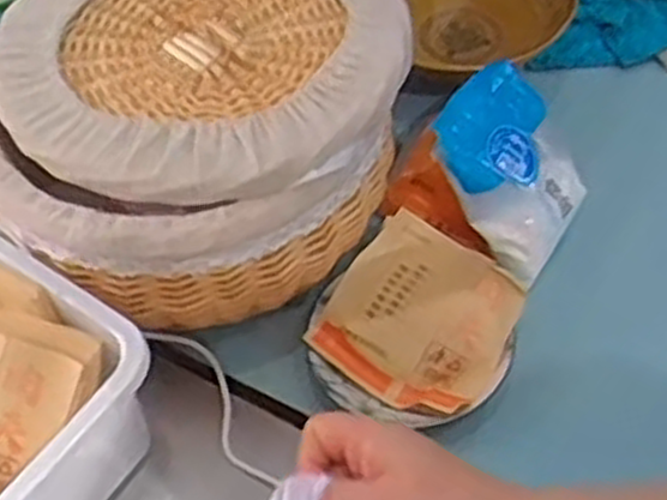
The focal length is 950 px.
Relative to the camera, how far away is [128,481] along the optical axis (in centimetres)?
69.2

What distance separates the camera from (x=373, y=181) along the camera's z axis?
709mm

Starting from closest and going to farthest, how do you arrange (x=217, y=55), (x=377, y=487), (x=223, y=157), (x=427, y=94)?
1. (x=377, y=487)
2. (x=223, y=157)
3. (x=217, y=55)
4. (x=427, y=94)

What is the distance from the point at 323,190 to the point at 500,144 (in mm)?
171

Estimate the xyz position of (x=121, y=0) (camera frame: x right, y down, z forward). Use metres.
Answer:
(-0.164, -0.194, 0.749)

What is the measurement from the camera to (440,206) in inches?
30.97

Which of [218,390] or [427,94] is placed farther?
[427,94]

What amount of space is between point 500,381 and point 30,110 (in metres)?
0.386

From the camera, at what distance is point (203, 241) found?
24.62 inches

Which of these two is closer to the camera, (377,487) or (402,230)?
(377,487)

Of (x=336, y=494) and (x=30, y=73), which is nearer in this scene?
(x=336, y=494)

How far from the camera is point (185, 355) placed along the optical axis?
0.746 m

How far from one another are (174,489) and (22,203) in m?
0.225

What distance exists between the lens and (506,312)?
27.68 inches

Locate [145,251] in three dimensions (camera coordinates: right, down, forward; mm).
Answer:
(-121, 1, 626)

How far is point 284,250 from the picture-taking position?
0.662m

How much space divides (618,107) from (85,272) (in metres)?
0.535

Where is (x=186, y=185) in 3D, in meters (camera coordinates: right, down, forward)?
(-0.094, -0.042, 0.620)

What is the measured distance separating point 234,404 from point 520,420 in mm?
219

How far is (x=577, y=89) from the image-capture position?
0.903m

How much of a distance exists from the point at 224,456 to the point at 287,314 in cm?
12.0

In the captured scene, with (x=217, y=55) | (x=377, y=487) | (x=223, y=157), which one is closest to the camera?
(x=377, y=487)

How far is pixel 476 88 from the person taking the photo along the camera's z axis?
74.2 cm
